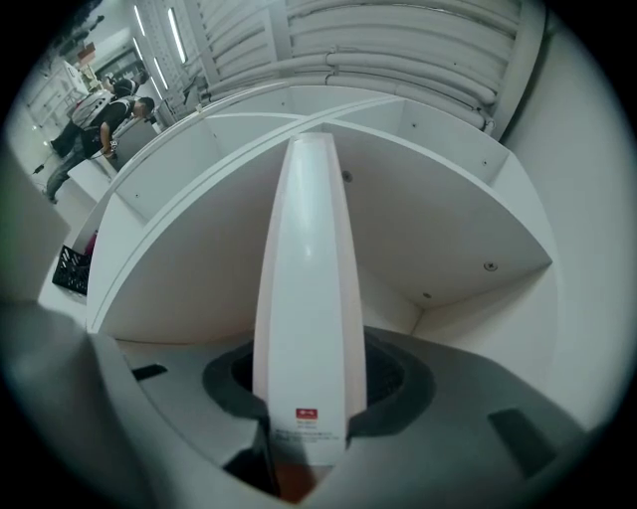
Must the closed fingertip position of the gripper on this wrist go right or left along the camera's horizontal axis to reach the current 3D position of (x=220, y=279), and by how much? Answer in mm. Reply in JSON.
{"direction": "left", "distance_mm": 94}

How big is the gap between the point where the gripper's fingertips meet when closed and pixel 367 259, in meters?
0.187

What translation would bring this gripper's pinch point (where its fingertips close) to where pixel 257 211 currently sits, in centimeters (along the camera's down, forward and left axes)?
(-9.1, 2.3, 4.9)

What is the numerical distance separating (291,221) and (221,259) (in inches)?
3.64

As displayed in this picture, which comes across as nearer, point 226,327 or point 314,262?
point 314,262

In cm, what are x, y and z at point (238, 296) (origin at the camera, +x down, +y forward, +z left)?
(5.6, 17.5, 10.2)

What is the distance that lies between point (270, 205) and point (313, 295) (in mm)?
108

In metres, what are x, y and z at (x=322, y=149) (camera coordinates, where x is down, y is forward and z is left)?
(-0.083, 0.107, -0.004)

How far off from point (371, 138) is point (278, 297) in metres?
0.144

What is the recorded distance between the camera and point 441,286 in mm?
175

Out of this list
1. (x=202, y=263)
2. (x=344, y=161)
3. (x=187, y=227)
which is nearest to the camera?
(x=187, y=227)

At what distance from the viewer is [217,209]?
100 mm

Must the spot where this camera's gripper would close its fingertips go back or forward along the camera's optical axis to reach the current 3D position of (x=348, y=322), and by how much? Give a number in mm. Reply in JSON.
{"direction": "back", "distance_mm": 46}

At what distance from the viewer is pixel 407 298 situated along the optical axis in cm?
26.0

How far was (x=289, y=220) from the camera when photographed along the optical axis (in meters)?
0.080

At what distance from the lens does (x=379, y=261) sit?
0.242 m

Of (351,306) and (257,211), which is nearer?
(351,306)

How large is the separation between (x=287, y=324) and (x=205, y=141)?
0.526 metres

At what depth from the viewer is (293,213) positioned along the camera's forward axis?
0.081 m

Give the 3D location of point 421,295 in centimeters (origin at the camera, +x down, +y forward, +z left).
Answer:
(7.4, 22.4, -17.8)

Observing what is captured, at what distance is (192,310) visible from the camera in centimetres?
12.4

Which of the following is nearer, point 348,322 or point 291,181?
point 348,322

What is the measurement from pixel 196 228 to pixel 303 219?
0.084 meters

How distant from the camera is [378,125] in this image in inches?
8.07

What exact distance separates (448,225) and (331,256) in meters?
0.126

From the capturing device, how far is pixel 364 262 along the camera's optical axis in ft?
0.908

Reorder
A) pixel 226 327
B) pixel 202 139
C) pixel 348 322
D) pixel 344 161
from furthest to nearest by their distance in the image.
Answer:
pixel 202 139
pixel 226 327
pixel 344 161
pixel 348 322
